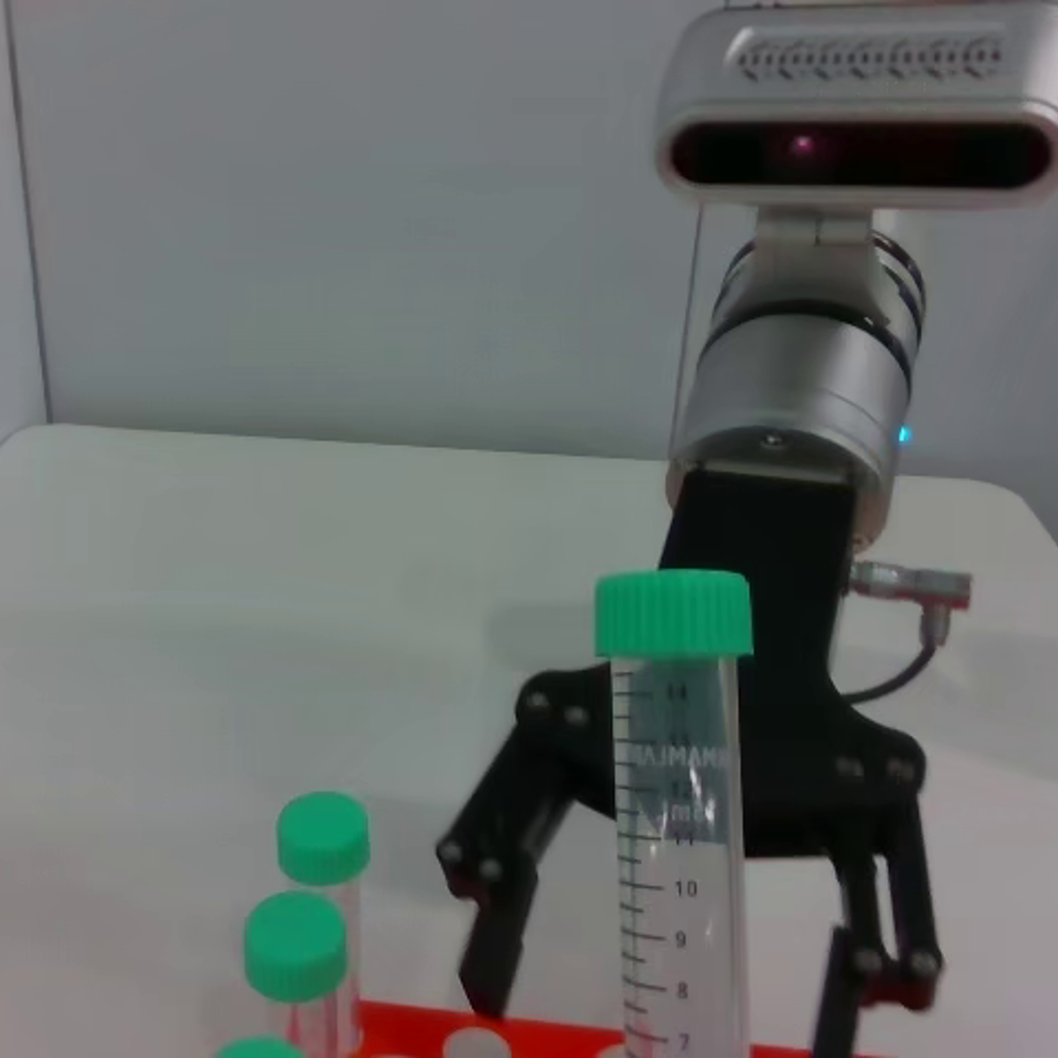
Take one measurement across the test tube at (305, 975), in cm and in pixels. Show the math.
True size ≈ 1.9 cm
Edge pixels: (247, 975), (344, 975)
Apparent size = 344 - 247 = 97 px
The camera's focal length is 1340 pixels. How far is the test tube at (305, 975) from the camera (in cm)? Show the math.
Depth = focal length * true size / apparent size = 1340 * 1.9 / 97 = 26.2 cm
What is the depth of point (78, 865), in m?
0.451
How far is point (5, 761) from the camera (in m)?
0.503
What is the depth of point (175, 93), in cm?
73.8
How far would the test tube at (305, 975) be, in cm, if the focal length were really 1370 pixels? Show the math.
Depth = focal length * true size / apparent size = 1370 * 1.9 / 97 = 26.8 cm
